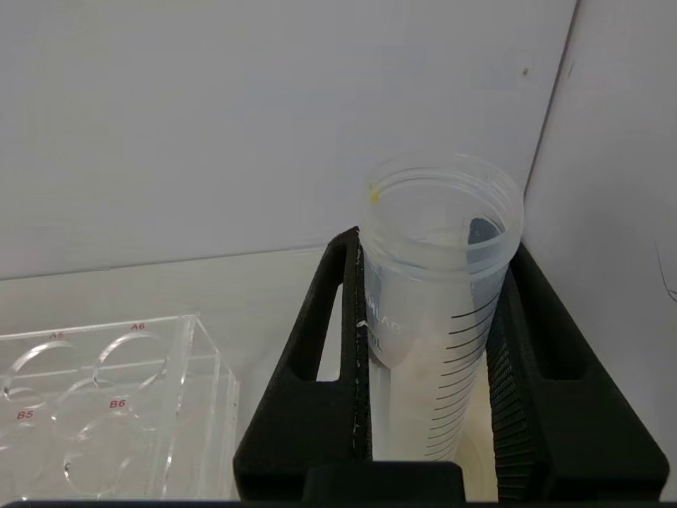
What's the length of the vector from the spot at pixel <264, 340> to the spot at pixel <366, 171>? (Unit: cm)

12

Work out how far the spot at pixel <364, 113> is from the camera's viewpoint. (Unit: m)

0.26

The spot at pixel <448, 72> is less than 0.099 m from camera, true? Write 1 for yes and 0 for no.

0

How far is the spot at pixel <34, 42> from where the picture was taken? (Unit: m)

0.23

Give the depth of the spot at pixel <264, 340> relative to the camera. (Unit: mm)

291

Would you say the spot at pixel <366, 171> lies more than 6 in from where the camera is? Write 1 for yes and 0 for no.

1

